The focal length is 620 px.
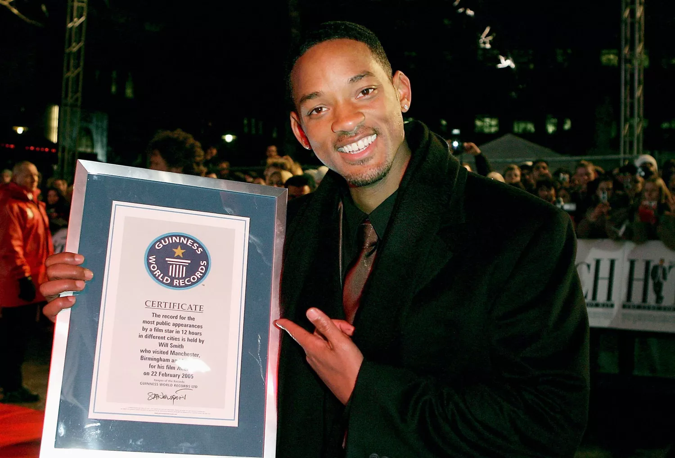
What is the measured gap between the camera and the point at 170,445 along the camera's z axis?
66.6 inches

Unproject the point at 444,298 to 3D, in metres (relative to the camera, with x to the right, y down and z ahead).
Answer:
(0.30, 0.20, 1.77)

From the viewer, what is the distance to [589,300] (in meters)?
6.71

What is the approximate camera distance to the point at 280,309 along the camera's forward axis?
6.90ft

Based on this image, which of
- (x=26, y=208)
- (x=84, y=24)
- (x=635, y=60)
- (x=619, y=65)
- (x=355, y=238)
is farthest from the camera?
(x=619, y=65)

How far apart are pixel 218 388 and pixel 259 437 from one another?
7.2 inches

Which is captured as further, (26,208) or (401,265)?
(26,208)

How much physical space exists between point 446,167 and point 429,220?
0.23 m

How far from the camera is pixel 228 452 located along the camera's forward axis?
5.67ft

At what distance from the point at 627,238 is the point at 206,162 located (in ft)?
32.8

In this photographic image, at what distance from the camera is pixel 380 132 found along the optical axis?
6.93ft

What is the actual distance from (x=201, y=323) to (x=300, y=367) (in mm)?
385

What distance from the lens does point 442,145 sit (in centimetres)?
213

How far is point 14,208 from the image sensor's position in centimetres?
612

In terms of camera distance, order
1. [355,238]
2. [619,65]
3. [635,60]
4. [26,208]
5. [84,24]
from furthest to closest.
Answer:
[619,65], [84,24], [635,60], [26,208], [355,238]

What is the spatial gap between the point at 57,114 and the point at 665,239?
3898cm

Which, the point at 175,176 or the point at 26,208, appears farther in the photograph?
the point at 26,208

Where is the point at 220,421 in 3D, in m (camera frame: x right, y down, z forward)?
(-0.33, 0.54, 1.74)

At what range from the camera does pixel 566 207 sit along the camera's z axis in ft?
26.1

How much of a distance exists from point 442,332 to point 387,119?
78cm

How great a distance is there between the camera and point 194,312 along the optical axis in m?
1.79

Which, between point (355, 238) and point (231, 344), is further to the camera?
point (355, 238)

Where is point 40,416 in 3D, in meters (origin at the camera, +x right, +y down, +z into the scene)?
(-1.08, 0.68, 2.26)
